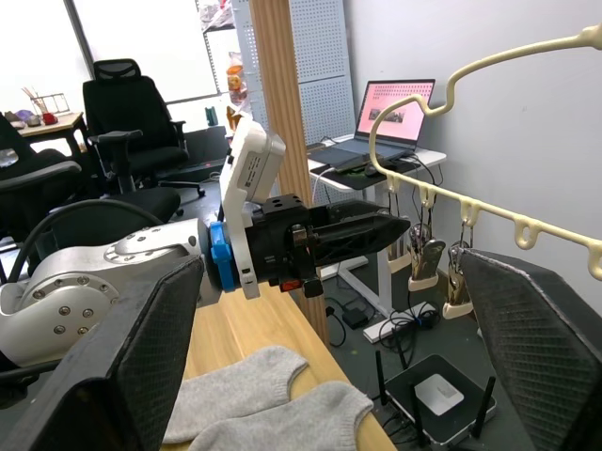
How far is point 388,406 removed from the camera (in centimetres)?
112.7

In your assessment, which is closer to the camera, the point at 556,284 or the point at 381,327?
the point at 556,284

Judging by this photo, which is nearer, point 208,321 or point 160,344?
point 160,344

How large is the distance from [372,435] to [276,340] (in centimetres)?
19.2

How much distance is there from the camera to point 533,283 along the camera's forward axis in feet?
0.243

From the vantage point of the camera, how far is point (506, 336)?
83 mm

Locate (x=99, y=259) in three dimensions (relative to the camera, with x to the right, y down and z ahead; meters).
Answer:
(-0.127, 0.022, 0.228)

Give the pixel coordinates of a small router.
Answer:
(436, 393)

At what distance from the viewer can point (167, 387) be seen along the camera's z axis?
77 millimetres

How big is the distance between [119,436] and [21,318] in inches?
7.65

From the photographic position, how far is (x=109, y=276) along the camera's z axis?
8.64 inches

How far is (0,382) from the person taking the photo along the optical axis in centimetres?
21.2

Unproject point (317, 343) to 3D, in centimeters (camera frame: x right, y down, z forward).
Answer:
(2.0, 16.3, 50.8)

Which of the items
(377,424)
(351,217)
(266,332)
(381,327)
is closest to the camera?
(351,217)

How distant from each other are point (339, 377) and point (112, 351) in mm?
423

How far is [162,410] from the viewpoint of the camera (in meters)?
0.074

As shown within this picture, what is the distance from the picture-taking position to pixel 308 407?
400 mm

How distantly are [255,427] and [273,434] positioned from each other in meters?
0.021
